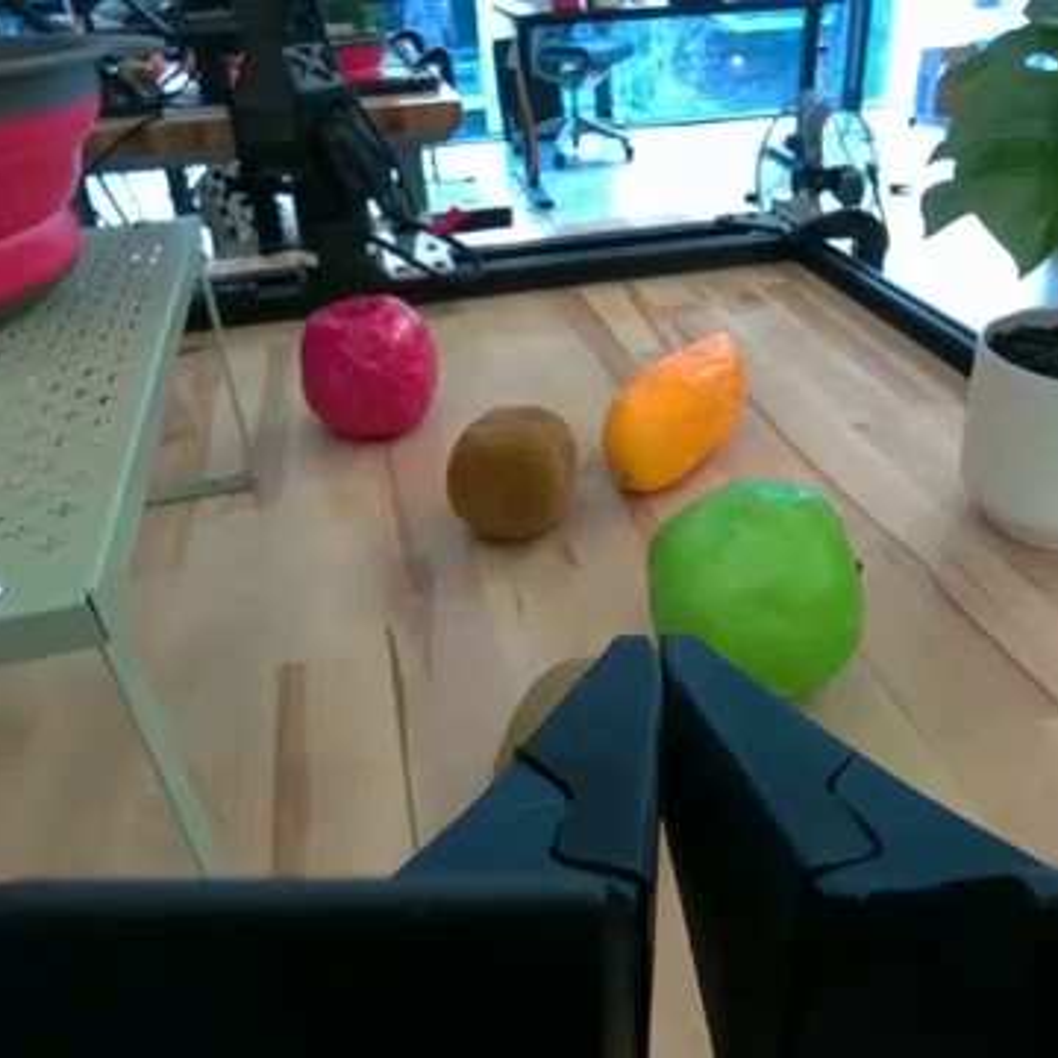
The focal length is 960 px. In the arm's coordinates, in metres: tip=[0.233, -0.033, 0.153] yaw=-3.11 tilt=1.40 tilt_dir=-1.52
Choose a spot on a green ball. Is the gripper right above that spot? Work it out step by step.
Green ball: at (753, 571)
Going straight down, the gripper lands: below the picture
Offset right in the picture ≈ 0.037 m
Offset up in the picture ≈ 0.175 m
Picture right, in the arm's axes = (cos(yaw), sin(yaw)) = (cos(-3.11), sin(-3.11)) = (-1.000, -0.032)
Picture up, in the arm's axes = (-sin(yaw), cos(yaw)) = (0.032, -1.000)
Move = offset right × picture right + offset up × picture up = 0.037 × (-1.000, -0.032) + 0.175 × (0.032, -1.000) = (-0.031, -0.176) m
Goal = tip + move = (0.233, -0.033) + (-0.031, -0.176) = (0.202, -0.209) m
Length of the move = √((-0.031)² + (-0.176)²) = 0.179 m
Lined up (within 0.02 m)? 0.179 ≥ 0.02, so no
